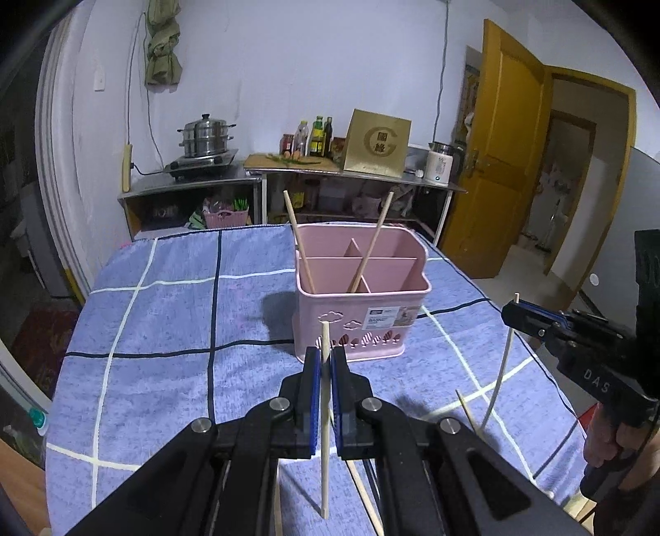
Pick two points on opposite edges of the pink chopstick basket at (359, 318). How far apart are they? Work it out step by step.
True span ≈ 17.2 cm
Opposite edges: (360, 223), (363, 360)
Span in the image = √((363 − 360)² + (360 − 223)²) = 137 px
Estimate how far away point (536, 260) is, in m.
2.48
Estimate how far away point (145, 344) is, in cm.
28.0
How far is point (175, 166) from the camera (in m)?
0.91
